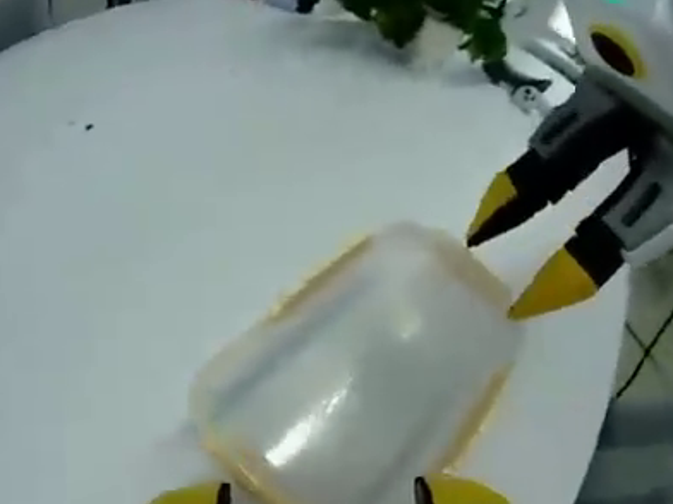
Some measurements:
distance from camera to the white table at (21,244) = 21.8 centimetres
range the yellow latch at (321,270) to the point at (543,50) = 330.2 centimetres
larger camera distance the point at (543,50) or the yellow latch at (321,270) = the point at (543,50)
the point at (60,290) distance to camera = 20.6 centimetres
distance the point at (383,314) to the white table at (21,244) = 30.2 centimetres
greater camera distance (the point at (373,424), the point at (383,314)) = the point at (383,314)
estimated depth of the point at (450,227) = 34.3 centimetres
